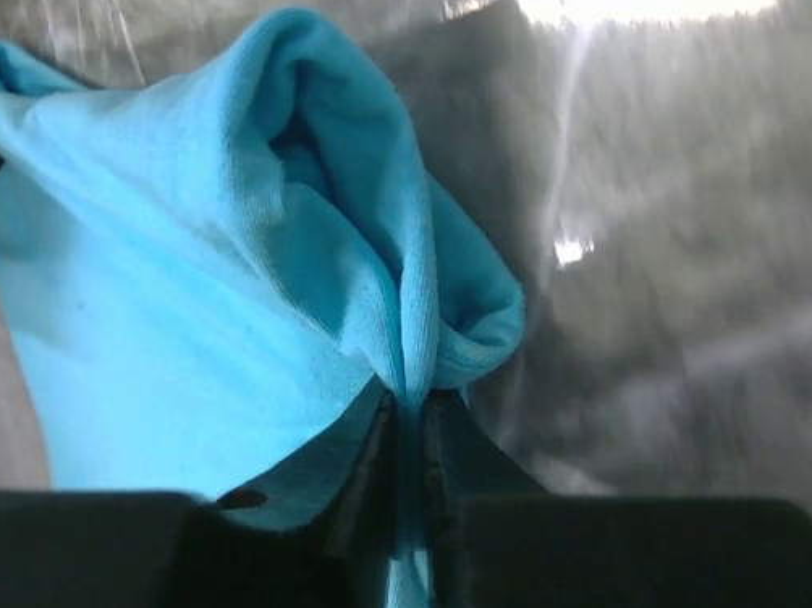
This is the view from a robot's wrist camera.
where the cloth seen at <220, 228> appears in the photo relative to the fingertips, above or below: Above.
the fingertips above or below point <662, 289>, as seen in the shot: Below.
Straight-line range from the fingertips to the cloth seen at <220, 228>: 5.5 cm.
